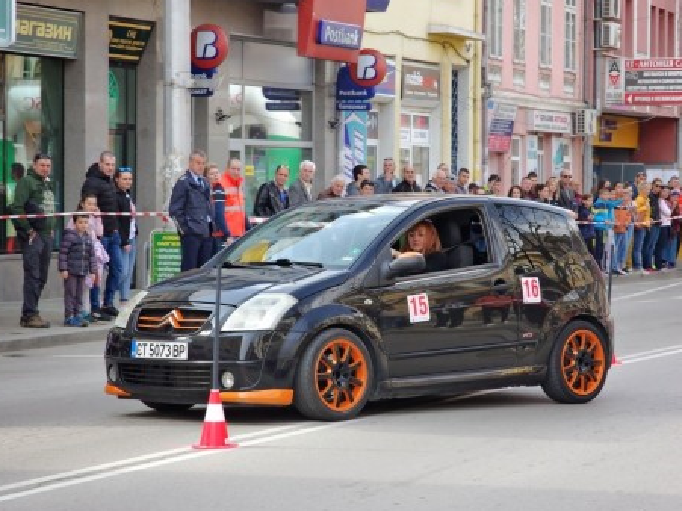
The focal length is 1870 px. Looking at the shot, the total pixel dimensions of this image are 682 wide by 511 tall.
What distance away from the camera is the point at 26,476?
32.4ft

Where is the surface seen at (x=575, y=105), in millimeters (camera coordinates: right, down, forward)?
(5734, -3681, 45677)

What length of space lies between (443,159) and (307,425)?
85.6 feet

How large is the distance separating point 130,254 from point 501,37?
20.2 m

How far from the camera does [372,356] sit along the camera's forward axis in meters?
12.3

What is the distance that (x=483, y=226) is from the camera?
13.4m

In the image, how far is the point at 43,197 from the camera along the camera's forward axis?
2087 centimetres

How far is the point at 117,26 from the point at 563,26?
20.3 m

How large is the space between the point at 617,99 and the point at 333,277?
116 ft

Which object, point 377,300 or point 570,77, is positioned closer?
point 377,300

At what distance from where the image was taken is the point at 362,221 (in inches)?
510

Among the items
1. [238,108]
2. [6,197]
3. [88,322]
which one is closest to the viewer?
[88,322]

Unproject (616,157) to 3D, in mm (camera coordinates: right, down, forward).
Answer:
(7792, -2762, 52838)

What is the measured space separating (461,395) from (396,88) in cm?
2187

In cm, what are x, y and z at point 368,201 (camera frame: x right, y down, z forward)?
(19, -38, 1337)

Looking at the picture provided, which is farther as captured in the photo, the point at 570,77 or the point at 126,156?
the point at 570,77

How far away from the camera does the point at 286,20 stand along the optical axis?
1219 inches

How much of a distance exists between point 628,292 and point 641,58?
2026 cm

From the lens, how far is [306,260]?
12667mm

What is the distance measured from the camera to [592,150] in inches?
1889

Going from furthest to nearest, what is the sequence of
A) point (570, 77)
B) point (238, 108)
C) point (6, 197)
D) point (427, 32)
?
point (570, 77) → point (427, 32) → point (238, 108) → point (6, 197)

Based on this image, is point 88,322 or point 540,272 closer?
point 540,272

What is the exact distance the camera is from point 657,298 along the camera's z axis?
28.5 m
